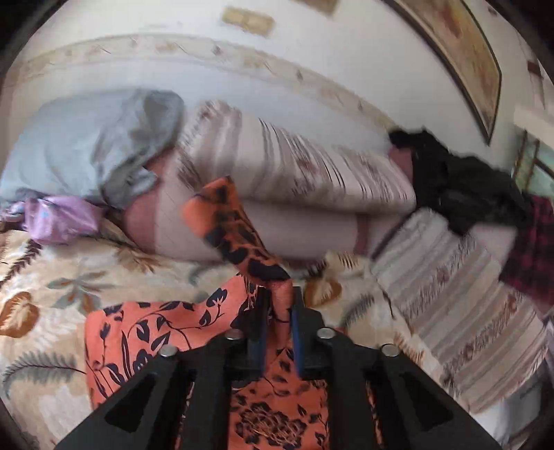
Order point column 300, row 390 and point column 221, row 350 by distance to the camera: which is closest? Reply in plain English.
Point column 221, row 350 is closer to the camera.

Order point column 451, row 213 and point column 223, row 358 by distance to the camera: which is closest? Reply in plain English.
Point column 223, row 358 is closer to the camera.

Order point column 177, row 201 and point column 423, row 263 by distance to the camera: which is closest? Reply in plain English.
Point column 177, row 201 is closer to the camera.

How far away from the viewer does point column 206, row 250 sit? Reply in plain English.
Maybe 51.4 cm.

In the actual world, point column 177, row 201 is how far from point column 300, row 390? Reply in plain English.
My estimate is 46.7 cm.

